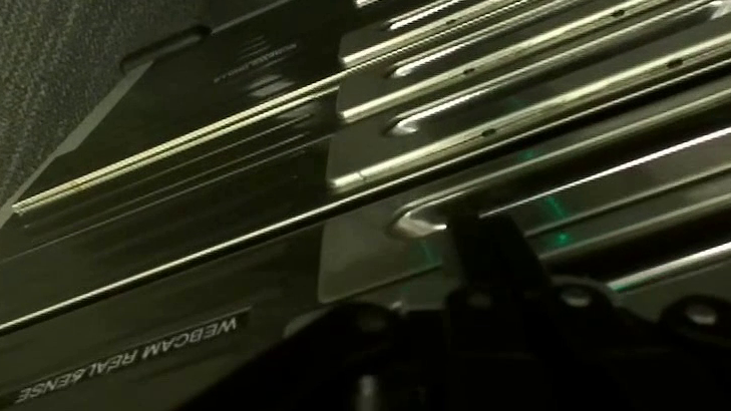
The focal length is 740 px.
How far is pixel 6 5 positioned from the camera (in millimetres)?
968

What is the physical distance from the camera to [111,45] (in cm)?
98.8

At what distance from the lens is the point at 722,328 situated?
0.111 m

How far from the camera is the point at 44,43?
38.87 inches

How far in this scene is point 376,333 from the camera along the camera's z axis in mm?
117

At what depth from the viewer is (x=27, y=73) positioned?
1004 mm

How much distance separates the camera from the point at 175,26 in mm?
979

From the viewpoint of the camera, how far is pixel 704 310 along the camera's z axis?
0.380 feet
